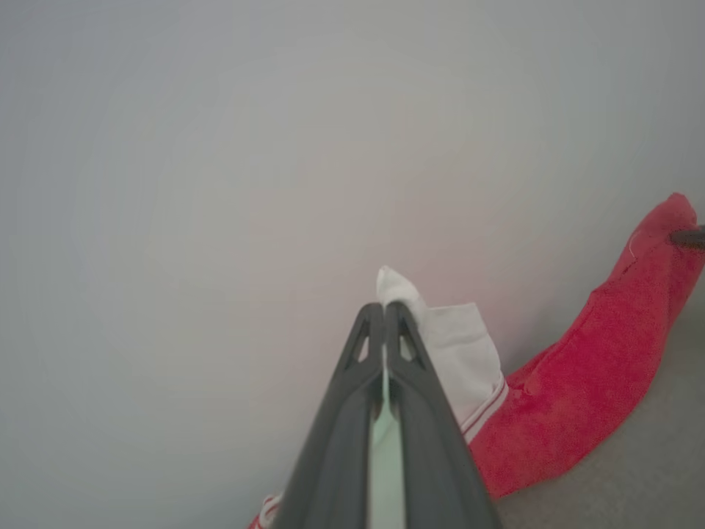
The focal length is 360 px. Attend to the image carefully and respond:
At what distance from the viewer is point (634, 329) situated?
27.5 cm

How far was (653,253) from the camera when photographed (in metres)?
0.27

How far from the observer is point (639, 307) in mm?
278

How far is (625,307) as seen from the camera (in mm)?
282
